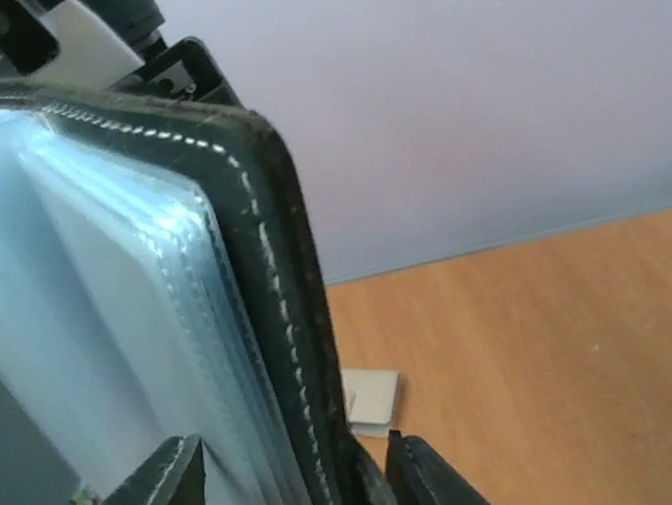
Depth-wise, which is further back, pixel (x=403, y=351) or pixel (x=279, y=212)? pixel (x=403, y=351)
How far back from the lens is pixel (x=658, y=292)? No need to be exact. 26 inches
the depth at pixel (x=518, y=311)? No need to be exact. 26 inches
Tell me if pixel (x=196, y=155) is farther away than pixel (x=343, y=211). no
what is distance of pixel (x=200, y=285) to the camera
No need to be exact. 3 inches
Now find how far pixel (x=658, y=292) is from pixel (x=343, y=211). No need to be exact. 15 inches
